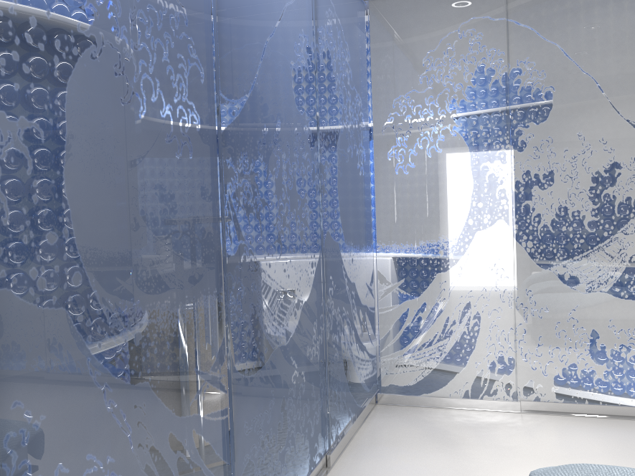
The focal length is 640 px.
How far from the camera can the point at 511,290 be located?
13.0 ft

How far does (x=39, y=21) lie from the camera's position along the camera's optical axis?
1.44 metres

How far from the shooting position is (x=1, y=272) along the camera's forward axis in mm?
1332

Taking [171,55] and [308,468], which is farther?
[308,468]

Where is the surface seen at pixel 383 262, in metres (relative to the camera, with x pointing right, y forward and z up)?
(0.44, 4.21, -0.16)

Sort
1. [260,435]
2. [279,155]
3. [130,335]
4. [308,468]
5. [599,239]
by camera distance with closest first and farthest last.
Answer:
[130,335]
[260,435]
[279,155]
[308,468]
[599,239]

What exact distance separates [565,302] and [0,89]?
3448mm

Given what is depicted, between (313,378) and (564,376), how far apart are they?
1.74m

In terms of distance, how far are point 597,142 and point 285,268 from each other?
2182 millimetres

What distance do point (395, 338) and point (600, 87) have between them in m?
2.01

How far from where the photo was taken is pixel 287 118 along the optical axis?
285 cm

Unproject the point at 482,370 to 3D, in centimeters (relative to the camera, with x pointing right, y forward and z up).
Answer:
(105, 406, -85)

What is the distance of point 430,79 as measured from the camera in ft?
13.2

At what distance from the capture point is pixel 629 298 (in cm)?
378

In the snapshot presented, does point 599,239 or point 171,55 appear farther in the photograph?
point 599,239

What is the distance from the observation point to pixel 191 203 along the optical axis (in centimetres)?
208

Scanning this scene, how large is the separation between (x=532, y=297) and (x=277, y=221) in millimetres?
2004

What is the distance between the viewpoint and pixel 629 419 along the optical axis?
3.80 m

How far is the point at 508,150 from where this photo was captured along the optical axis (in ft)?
12.9

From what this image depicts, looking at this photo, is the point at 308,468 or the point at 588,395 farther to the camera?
the point at 588,395

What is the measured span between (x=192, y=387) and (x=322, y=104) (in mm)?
1734

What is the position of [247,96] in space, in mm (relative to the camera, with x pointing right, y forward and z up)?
(-268, 2450, 547)

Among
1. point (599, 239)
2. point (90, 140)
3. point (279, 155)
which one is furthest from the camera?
point (599, 239)
